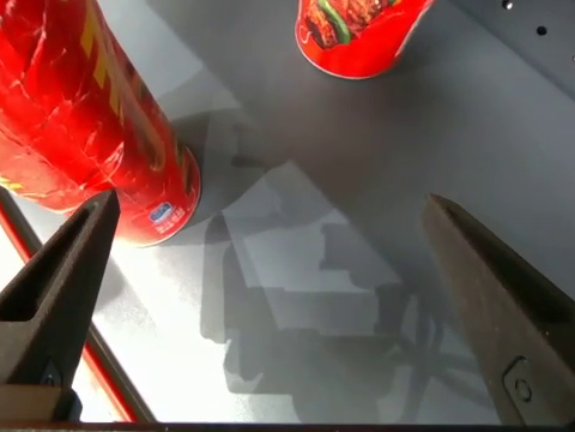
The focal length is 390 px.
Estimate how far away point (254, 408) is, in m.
0.198
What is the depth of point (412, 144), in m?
0.238
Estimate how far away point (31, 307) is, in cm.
8.2
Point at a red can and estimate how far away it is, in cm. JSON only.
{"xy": [353, 31], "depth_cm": 20.3}
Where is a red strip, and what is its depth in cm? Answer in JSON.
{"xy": [114, 391], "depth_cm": 20.4}
